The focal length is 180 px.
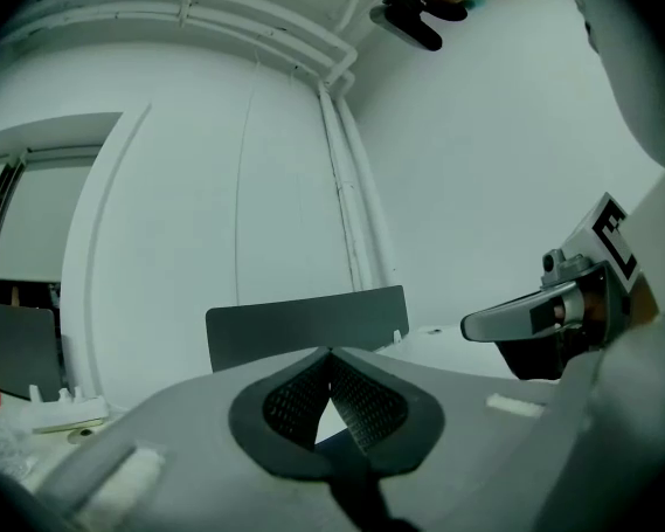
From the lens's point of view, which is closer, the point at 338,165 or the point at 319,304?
the point at 319,304

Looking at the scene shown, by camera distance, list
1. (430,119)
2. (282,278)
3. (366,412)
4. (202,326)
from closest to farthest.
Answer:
(366,412), (202,326), (282,278), (430,119)

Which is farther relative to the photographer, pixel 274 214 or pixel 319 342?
pixel 274 214

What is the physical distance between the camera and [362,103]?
4.379ft

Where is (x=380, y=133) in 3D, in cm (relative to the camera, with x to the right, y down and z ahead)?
(39.9, -107.8, 121.6)

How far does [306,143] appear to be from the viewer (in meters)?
0.891

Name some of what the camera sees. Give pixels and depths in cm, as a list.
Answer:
- dark grey panel (305, 324): 51.9 cm

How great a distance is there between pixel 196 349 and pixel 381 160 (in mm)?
1551

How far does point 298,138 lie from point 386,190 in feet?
2.294

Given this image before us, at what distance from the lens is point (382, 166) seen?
122.0 cm

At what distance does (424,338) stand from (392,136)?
4.552 feet

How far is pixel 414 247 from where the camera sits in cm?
105.1

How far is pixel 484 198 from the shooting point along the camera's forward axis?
28.35 inches

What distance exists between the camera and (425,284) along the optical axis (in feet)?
3.245

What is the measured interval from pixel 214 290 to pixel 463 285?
3.666 feet

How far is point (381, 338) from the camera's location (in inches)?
27.40

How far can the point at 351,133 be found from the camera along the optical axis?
113.1 centimetres

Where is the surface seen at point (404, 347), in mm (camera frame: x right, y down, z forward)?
(298, 336, 661)
